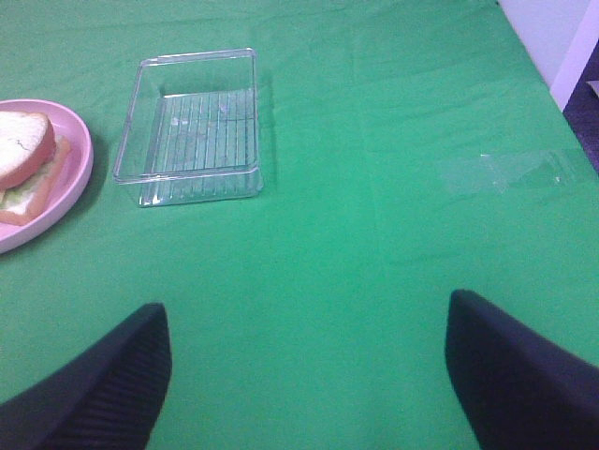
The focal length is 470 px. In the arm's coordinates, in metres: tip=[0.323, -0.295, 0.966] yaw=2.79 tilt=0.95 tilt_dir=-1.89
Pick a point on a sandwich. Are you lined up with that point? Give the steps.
Sandwich: at (23, 160)
Going straight down, the gripper lands: below the image
Error right in the image: about -0.256 m
Error up in the image: about 0.239 m
Image right, in the arm's axes = (cos(yaw), sin(yaw)) = (cos(2.79), sin(2.79)) = (-0.939, 0.344)
Image up, in the arm's axes = (-sin(yaw), cos(yaw)) = (-0.344, -0.939)
Move = error right * image right + error up * image up = -0.256 * (-0.939, 0.344) + 0.239 * (-0.344, -0.939) = (0.158, -0.312) m
New position = tip + move = (0.323, -0.295) + (0.158, -0.312) = (0.481, -0.607) m
Distance to move = sqrt(0.158^2 + (-0.312)^2) = 0.350 m
Lined up (within 0.02 m)? 0.350 >= 0.02, so no
